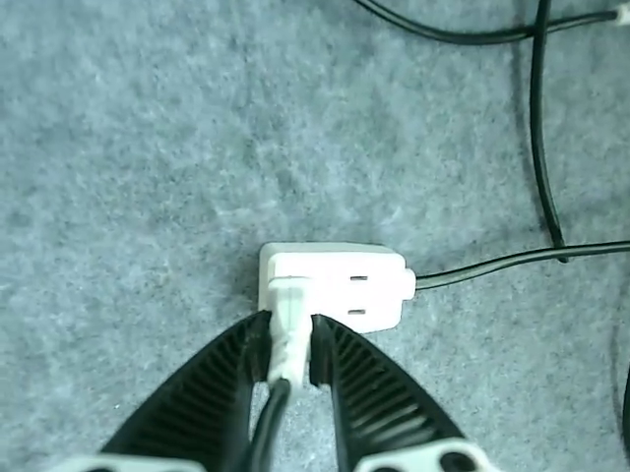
The distance from the grey felt tabletop at pixel (129, 147) to the white two-prong plug at pixel (287, 319) is 7.5 cm.
The direct distance between the white plastic outlet block at pixel (345, 285) and point (126, 446) works out to 8.6 cm.
Depth-wise, of the white plastic outlet block at pixel (345, 285) and the white two-prong plug at pixel (287, 319), the nearer is the white two-prong plug.
Of the grey felt tabletop at pixel (129, 147) and point (258, 451), nearest the camera position is point (258, 451).
From the camera's viewpoint, the farther of point (157, 261) and point (126, 446) is point (157, 261).
